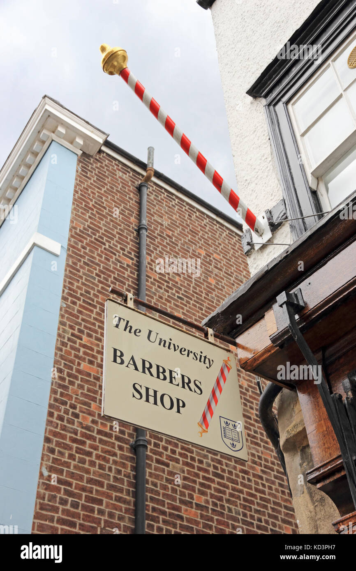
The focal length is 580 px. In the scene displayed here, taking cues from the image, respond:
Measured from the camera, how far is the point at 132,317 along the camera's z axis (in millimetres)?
4238

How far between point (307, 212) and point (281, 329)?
1231mm

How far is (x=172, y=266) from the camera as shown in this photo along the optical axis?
8703 mm

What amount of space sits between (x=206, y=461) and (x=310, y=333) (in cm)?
400

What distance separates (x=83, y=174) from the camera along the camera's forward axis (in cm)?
858

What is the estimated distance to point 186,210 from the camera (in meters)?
9.99

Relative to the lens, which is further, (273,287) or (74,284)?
(74,284)

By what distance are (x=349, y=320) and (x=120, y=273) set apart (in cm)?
480

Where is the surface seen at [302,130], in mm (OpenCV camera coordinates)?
(1033, -1285, 4797)

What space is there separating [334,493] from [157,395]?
133 centimetres

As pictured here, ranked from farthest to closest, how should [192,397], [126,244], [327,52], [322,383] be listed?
1. [126,244]
2. [327,52]
3. [192,397]
4. [322,383]

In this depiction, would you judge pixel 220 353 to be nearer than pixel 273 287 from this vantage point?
No

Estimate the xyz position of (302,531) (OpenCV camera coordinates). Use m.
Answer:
(0.74, 1.46, 3.44)

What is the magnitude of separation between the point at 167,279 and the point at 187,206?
215 cm

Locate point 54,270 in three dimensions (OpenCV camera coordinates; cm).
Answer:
(-147, -18, 685)

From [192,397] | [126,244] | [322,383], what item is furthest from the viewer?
[126,244]

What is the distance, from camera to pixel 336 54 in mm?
4742

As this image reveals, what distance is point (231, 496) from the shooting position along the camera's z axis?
684 centimetres

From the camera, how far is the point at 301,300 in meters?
3.42

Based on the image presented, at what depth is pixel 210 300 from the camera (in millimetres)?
8875

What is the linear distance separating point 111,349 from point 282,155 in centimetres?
219

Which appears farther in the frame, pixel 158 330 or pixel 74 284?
pixel 74 284

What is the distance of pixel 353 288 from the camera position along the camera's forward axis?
3178 mm
